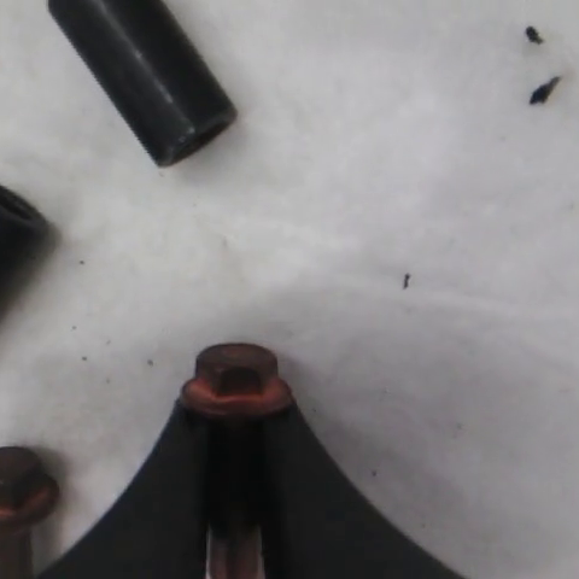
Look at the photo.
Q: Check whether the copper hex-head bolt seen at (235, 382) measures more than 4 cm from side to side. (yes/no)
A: no
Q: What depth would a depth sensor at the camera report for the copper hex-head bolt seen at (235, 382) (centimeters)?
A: Seen from the camera, the copper hex-head bolt seen at (235, 382) lies at a depth of 10 cm.
